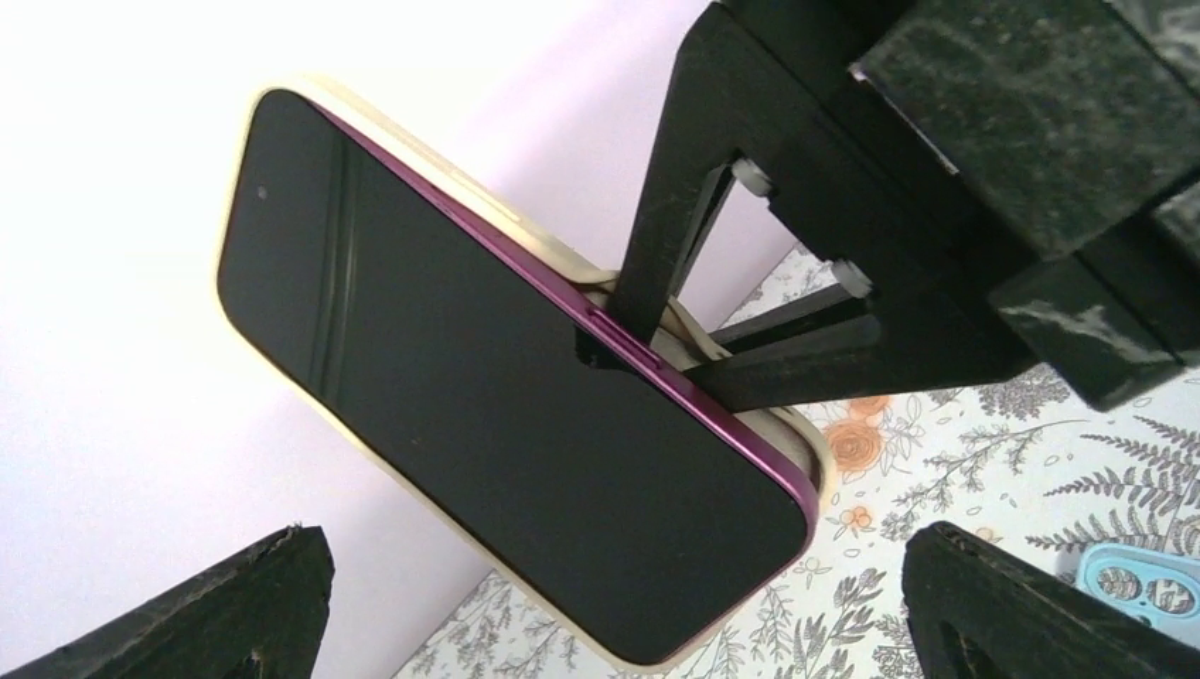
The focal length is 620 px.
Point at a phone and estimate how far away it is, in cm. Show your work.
Location: (619, 494)
Edge pixels: (242, 158), (742, 600)
Apparent size = √((742 - 242)² + (600 - 158)²) = 667 px
Real size ≈ 14.5 cm
Depth = focal length × real size / apparent size = 620 × 14.5 / 667 = 13.5 cm
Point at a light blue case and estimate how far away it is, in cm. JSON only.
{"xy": [1144, 580], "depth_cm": 28.8}
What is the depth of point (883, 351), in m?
0.092
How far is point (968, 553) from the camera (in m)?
0.077
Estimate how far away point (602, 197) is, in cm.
42.7
